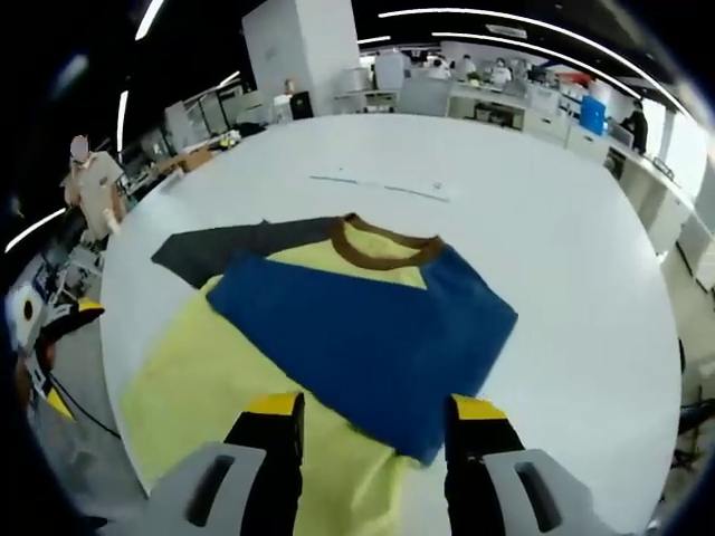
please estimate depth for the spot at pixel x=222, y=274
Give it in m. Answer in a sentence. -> That's 0.276 metres.
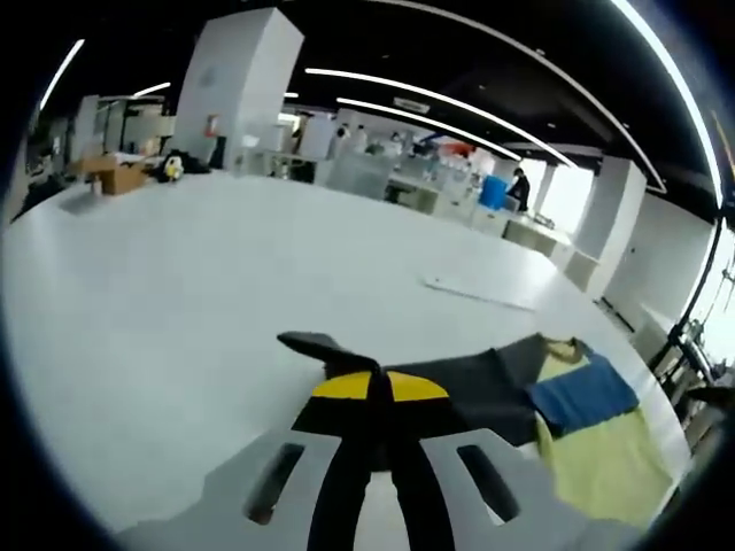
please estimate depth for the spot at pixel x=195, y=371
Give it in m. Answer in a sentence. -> That's 0.160 metres.
